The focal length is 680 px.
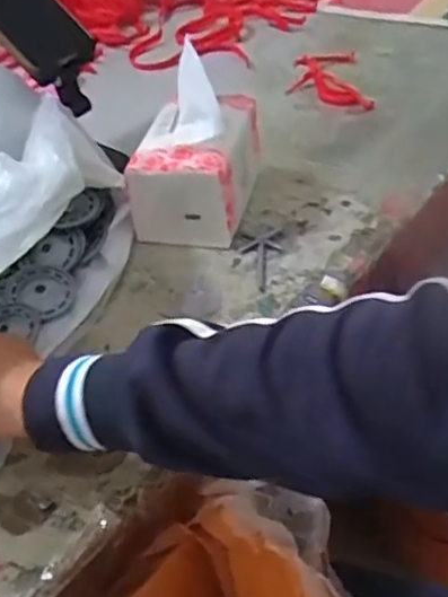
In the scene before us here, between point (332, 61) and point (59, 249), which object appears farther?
point (332, 61)

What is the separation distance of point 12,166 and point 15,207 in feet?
0.096

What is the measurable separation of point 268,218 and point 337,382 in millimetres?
340

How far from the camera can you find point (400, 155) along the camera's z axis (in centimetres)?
71.8

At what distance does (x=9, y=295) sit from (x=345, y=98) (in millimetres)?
449

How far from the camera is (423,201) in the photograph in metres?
0.678

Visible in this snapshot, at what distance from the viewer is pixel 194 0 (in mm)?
1064

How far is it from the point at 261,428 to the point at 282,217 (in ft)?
1.108

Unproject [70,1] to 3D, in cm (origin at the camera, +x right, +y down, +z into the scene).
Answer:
(-21.6, -41.5, 99.5)

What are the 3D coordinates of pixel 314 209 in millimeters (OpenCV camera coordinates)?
(87, -85, 664)

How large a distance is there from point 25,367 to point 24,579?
134 millimetres

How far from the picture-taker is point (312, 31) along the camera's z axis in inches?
37.85

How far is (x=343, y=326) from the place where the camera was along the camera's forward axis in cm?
35.3

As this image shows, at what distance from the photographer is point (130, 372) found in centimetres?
38.6

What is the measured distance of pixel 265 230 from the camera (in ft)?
2.099

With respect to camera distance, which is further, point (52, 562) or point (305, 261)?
point (305, 261)

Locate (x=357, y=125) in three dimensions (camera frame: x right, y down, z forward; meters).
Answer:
(0.144, -0.185, 0.752)

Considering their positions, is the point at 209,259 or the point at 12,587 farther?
the point at 209,259

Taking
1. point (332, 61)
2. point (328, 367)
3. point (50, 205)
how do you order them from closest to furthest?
point (328, 367) → point (50, 205) → point (332, 61)

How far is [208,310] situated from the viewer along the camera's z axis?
0.569m

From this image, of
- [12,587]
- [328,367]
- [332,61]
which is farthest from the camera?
[332,61]

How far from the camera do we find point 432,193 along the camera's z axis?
68.4 cm

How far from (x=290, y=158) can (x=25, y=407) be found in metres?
0.415
